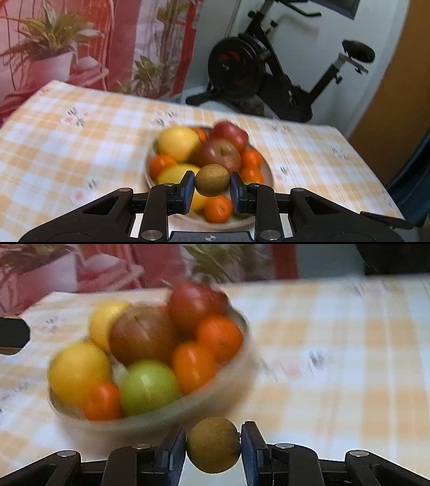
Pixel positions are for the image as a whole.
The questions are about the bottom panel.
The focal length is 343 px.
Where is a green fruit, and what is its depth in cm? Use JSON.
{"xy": [149, 388], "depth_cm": 23.0}
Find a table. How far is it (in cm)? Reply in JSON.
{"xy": [412, 379], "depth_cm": 22.8}
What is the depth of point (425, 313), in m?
0.298
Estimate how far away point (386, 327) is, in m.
0.294
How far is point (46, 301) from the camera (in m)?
0.633
